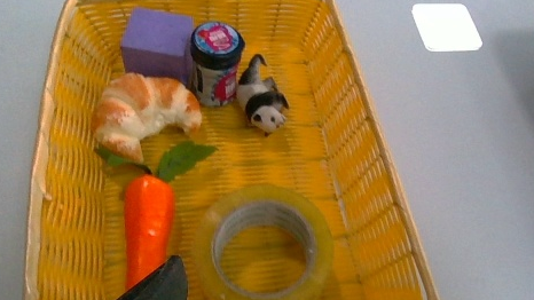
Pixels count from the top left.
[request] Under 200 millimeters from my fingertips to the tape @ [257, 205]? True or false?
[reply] false
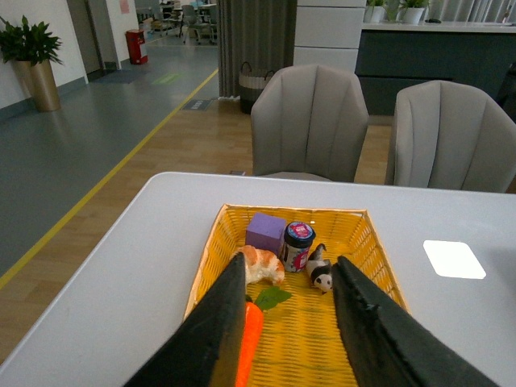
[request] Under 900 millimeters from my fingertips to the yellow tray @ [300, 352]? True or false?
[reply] true
